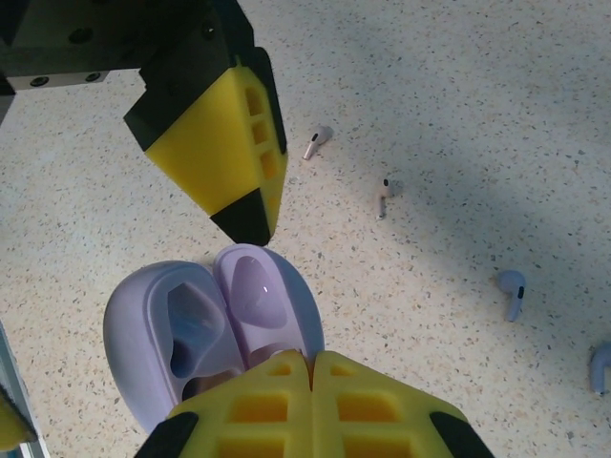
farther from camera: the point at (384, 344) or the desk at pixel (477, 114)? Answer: desk at pixel (477, 114)
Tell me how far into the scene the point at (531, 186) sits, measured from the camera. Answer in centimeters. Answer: 27.2
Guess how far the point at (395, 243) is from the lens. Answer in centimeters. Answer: 28.0
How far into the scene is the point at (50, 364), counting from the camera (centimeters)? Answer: 30.9
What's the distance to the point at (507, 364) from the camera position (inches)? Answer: 9.2
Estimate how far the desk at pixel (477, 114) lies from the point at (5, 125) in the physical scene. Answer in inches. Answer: 20.6
